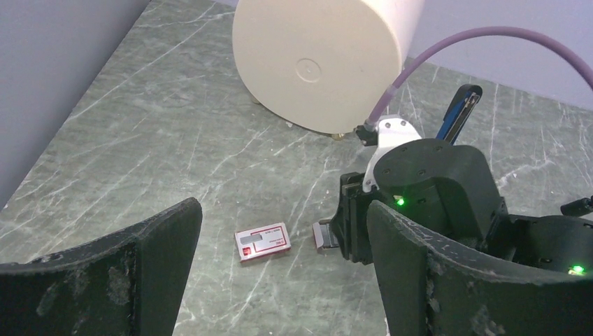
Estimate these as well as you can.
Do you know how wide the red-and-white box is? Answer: roughly 36 mm
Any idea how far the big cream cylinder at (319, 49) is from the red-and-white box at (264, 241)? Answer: roughly 252 mm
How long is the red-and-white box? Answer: roughly 67 mm
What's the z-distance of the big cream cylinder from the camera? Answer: roughly 366 mm
